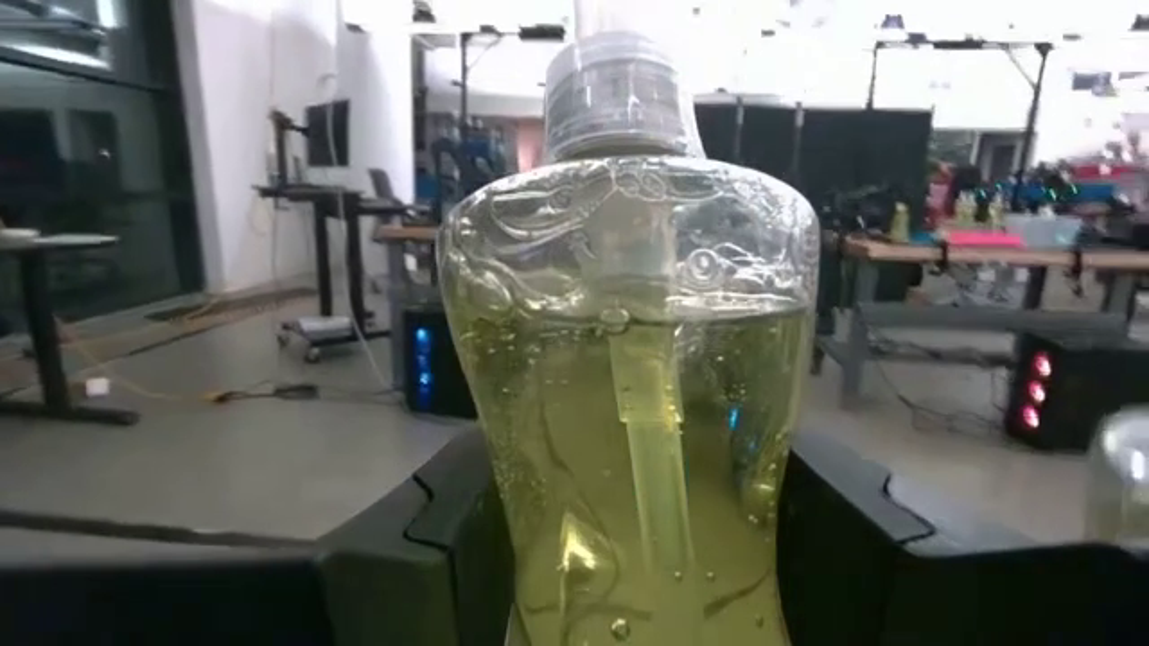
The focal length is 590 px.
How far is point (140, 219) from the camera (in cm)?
416.4
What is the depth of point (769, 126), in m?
3.43
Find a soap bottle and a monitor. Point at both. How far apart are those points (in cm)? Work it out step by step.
Soap bottle: at (629, 257), depth ≈ 7.2 cm
Monitor: at (329, 115), depth ≈ 301.9 cm
Offset in the image plane ≈ 171.4 cm
Depth offset = 301.9 − 7.2 = 294.7 cm
Distance = √(offset in the image plane² + depth offset²) = √(171.4² + 294.7²) = 340.9 cm
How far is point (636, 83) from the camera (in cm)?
9.5
